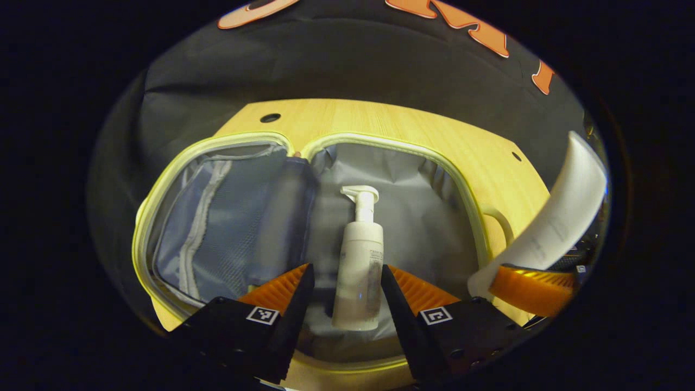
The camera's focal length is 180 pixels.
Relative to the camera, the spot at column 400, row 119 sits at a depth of 42.1 cm.
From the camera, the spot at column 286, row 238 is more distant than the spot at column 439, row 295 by 6.0 cm.
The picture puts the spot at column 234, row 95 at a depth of 37.2 cm.
